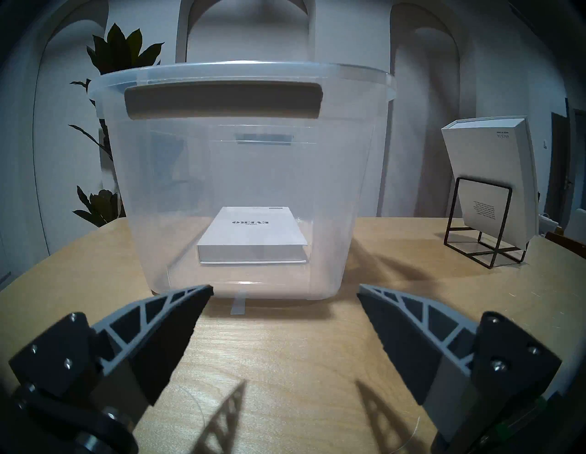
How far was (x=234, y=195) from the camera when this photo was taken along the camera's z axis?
20.5cm

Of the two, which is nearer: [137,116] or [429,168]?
[137,116]

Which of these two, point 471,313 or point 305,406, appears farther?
point 471,313

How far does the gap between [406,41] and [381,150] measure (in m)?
0.914

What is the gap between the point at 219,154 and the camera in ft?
0.625

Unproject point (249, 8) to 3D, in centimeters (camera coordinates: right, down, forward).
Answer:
(-25.1, -139.5, 119.4)

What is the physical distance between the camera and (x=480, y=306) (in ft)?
0.778

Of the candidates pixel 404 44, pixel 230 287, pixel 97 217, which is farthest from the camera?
pixel 404 44

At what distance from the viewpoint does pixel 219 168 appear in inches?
7.69

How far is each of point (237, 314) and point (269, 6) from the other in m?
1.799

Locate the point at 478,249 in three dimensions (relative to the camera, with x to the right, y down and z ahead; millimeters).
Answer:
(392, 50, 411)

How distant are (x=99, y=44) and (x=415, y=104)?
1969 millimetres

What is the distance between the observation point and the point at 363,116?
0.178 m

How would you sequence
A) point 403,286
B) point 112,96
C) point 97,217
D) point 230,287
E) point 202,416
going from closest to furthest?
point 202,416, point 112,96, point 230,287, point 403,286, point 97,217

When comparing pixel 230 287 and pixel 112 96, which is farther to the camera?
pixel 230 287

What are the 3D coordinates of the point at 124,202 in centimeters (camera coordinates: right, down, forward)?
(-16.6, -2.4, 20.8)

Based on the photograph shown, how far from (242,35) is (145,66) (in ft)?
2.271

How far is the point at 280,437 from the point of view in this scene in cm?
11.6

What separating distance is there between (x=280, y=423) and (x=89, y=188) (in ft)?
6.112

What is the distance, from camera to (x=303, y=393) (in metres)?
0.148

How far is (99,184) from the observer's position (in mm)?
1334

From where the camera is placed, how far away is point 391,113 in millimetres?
1530

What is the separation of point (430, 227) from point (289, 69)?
55.5 centimetres
